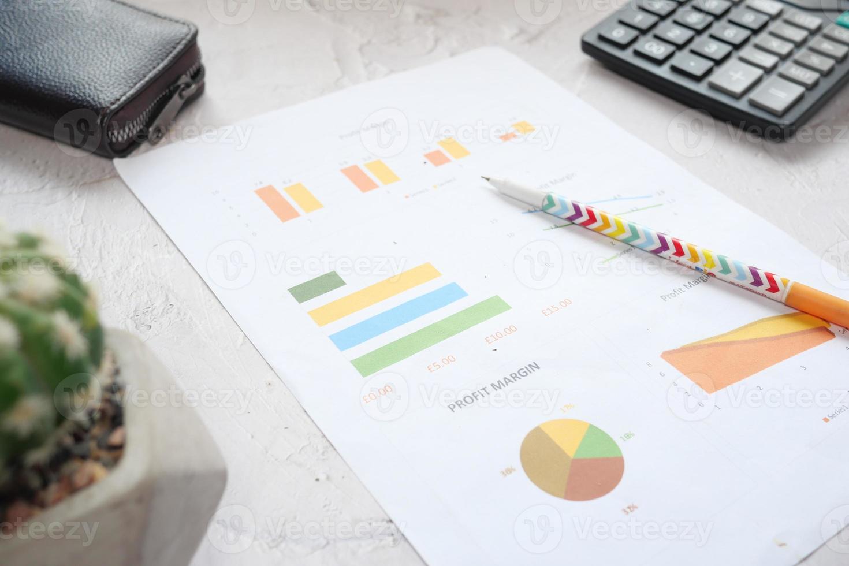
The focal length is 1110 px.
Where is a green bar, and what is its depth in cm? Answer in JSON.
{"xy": [429, 336], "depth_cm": 39.2}
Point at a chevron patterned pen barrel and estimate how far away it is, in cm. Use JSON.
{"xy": [668, 247], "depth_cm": 42.2}
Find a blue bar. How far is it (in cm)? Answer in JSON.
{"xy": [397, 316], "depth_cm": 39.8}
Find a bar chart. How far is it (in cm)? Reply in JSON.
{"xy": [392, 314], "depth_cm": 39.9}
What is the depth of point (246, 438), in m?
0.367
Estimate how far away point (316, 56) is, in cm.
52.4
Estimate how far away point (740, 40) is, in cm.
49.9
